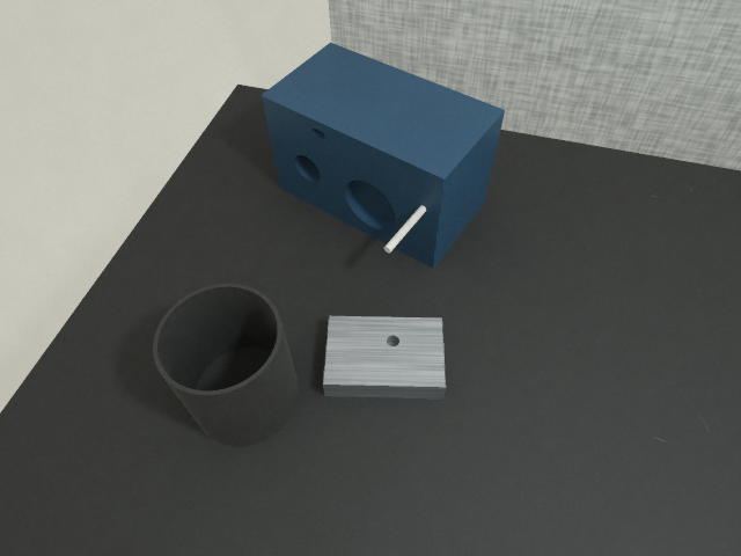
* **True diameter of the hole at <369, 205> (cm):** 4.1 cm
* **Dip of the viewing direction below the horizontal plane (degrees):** 54°
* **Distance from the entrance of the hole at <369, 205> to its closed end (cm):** 0.9 cm
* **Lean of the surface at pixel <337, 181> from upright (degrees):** 0°
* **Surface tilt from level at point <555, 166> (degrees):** 0°
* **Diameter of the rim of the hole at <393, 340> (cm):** 0.7 cm
